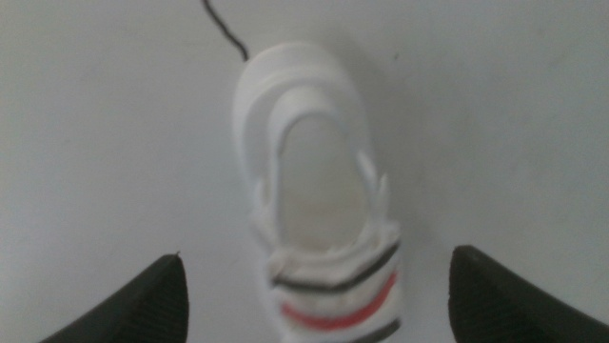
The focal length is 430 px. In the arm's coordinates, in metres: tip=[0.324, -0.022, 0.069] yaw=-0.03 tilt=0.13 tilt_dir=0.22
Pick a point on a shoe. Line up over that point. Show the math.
Shoe: at (319, 191)
Spot straight below the gripper: (305, 221)
Offset right in the image ≈ 0.006 m
Offset up in the image ≈ 0.010 m
Image right, in the arm's axes = (cos(yaw), sin(yaw)) = (cos(-0.03), sin(-0.03)) = (1.000, -0.030)
Image up, in the arm's axes = (-sin(yaw), cos(yaw)) = (0.030, 1.000)
Move = offset right · image right + offset up · image up = 0.006 · (1.000, -0.030) + 0.010 · (0.030, 1.000) = (0.006, 0.010) m
Target = tip + move = (0.324, -0.022) + (0.006, 0.010) = (0.330, -0.012) m
Length of the move = √(0.006² + 0.010²) = 0.012 m
Lined up to begin with (within 0.02 m)? 0.012 < 0.02, so yes
